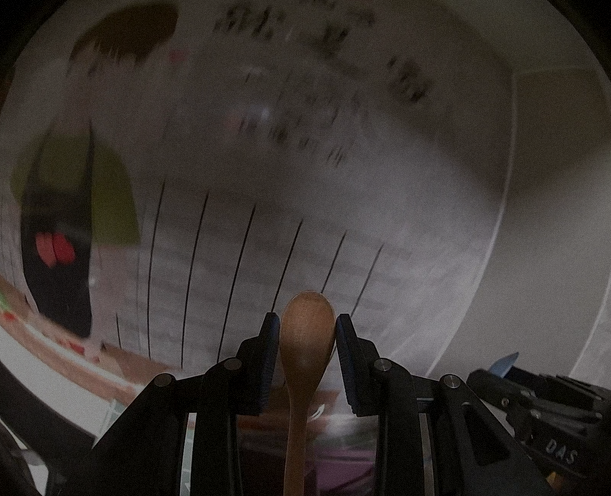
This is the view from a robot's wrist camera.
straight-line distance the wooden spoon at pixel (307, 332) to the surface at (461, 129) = 27.3 centimeters
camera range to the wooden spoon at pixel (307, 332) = 11.7 centimeters
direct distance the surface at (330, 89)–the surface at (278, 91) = 4.5 centimeters
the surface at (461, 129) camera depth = 19.9 centimeters
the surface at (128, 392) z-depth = 20.1 centimeters
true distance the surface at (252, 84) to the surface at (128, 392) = 37.3 centimeters
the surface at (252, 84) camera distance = 15.2 centimeters
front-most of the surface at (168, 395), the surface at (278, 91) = the surface at (168, 395)
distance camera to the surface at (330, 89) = 16.5 centimeters
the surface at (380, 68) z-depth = 16.4 centimeters
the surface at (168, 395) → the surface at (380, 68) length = 27.7 centimeters
